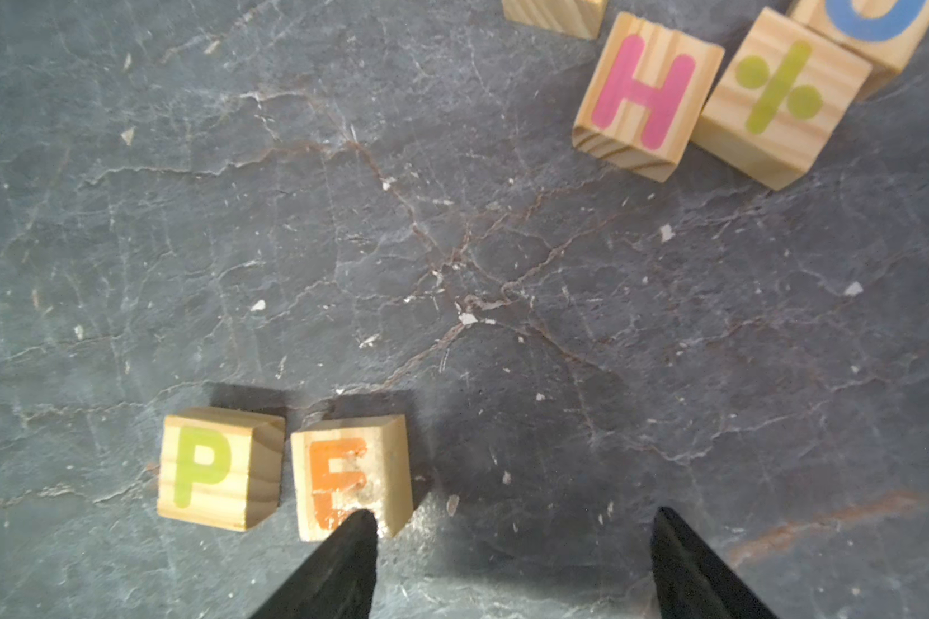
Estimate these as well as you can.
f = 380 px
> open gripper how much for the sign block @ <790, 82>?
30 millimeters
